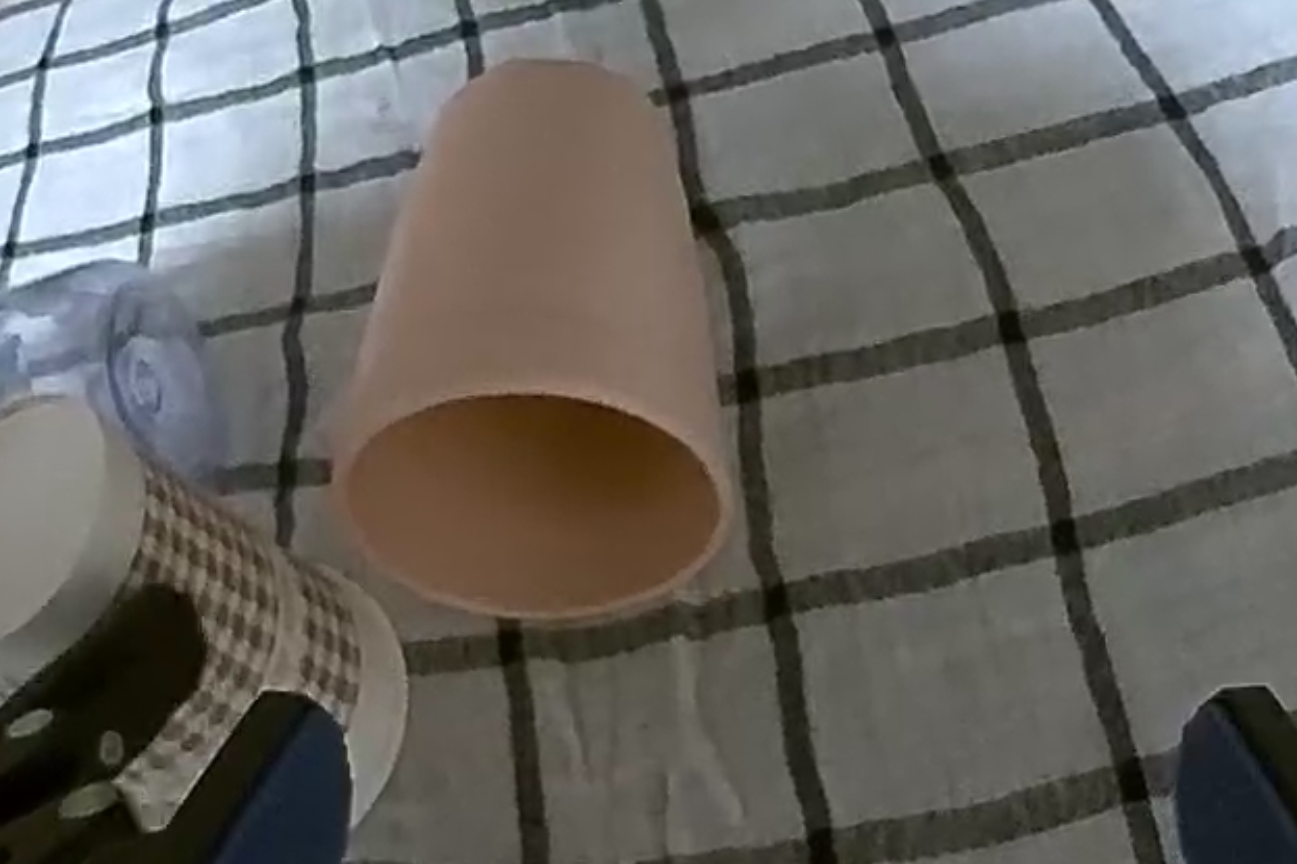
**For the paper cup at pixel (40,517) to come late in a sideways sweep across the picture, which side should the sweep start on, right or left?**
Right

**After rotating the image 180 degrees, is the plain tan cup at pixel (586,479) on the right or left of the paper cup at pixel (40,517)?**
Left

